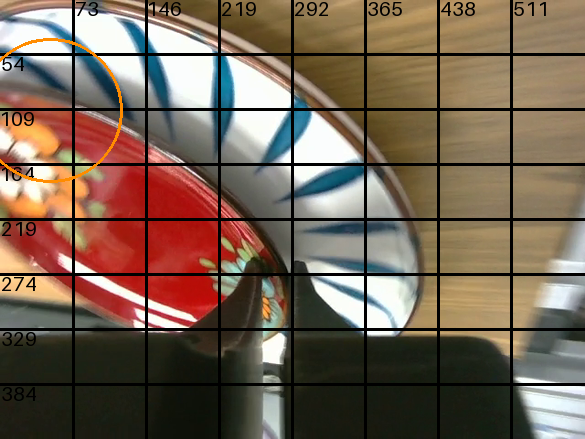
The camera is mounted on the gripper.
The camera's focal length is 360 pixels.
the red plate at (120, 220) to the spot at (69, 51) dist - 0.07 metres
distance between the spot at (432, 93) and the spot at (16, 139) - 0.15 metres
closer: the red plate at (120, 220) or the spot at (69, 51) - the spot at (69, 51)
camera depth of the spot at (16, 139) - 0.14 metres
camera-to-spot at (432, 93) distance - 0.10 metres
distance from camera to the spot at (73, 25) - 0.10 metres
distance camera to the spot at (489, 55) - 0.09 metres
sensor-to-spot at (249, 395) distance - 0.07 metres
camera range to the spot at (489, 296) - 0.16 metres
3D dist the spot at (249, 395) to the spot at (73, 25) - 0.11 metres
